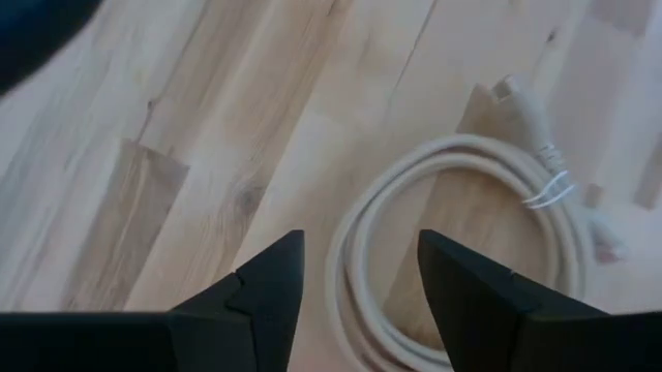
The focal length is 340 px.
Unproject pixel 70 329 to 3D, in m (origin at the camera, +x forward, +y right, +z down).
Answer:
(0.035, -0.028, 0.015)

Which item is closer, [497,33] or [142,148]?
[142,148]

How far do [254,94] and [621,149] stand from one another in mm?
232

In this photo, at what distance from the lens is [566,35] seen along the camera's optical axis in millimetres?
212

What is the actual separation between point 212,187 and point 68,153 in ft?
0.266

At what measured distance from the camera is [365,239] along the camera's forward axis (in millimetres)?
180

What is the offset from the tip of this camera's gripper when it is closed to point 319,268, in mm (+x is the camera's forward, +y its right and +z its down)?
(83, -18, 26)

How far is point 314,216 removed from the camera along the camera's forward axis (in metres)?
0.194

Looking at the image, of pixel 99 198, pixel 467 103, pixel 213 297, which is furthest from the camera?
pixel 467 103

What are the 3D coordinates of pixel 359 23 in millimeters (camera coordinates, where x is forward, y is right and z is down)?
(202, 16, -101)

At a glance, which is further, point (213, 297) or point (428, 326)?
point (428, 326)

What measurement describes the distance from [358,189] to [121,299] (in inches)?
5.72

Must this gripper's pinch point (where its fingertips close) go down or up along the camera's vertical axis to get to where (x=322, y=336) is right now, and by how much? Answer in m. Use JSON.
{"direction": "down", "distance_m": 0.065}

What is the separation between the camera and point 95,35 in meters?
0.189

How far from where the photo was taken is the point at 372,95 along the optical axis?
0.201m

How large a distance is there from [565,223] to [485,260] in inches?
5.67

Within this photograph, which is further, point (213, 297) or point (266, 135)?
point (266, 135)

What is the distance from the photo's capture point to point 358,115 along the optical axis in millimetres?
199

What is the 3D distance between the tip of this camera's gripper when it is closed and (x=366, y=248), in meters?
0.077

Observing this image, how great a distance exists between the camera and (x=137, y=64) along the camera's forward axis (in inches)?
7.49

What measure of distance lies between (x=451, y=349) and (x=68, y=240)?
0.201m

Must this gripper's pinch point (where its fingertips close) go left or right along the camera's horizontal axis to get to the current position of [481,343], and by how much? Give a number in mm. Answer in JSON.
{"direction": "right", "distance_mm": 21}

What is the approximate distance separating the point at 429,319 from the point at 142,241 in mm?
170

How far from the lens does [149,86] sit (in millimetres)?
190

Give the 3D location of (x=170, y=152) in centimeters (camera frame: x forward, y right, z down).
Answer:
(18.9, -9.2, -2.1)

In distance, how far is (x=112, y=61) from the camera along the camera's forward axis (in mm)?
189

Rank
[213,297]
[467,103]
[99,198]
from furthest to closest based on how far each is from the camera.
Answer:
[467,103]
[99,198]
[213,297]
